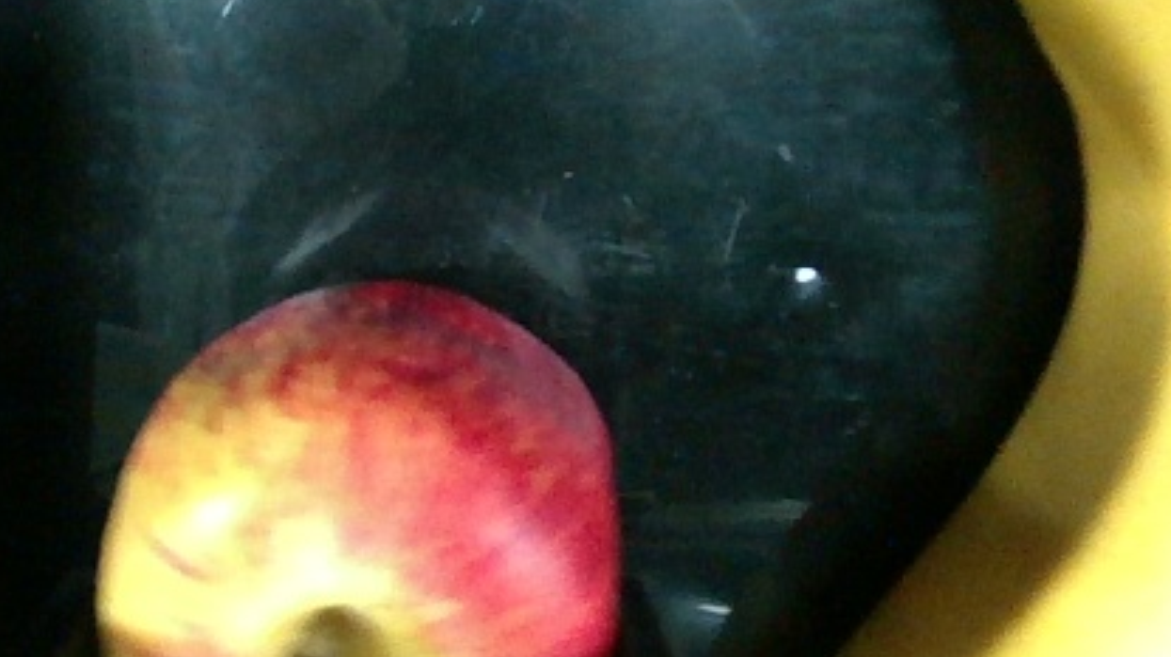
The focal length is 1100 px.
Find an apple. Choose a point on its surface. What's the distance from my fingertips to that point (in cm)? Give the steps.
Where the fingertips would meet: at (357, 656), depth: about 16.4 cm
Apple: at (356, 568), depth: about 12.0 cm
Ahead = object depth - fingertip depth = 12.0 - 16.4 = -4.4 cm
Right of the fingertips: about 0.3 cm
Down from the fingertips: about -2.7 cm
Total distance = sqrt(ahead^2 + right^2 + down^2) = sqrt((-4.4)^2 + 0.3^2 + (-2.7)^2) = 5.2 cm
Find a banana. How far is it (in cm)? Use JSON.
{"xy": [1115, 590], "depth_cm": 14.1}
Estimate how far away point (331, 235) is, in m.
0.179
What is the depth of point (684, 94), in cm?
16.7
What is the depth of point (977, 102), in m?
0.163
